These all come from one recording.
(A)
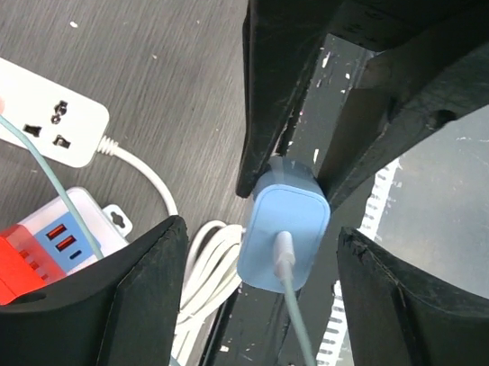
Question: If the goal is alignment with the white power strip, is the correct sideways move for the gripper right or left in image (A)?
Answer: left

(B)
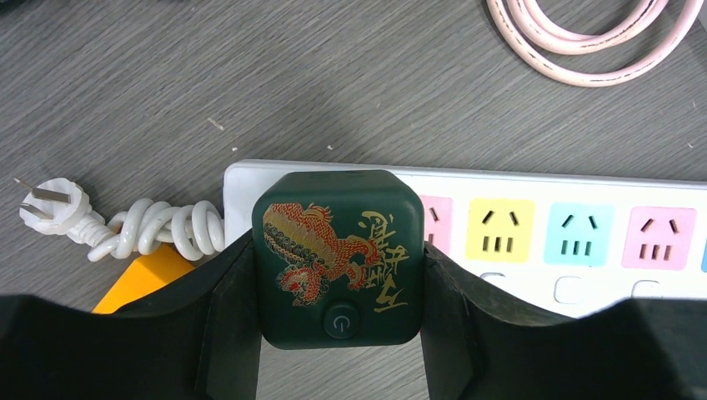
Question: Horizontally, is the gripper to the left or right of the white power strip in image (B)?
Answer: left

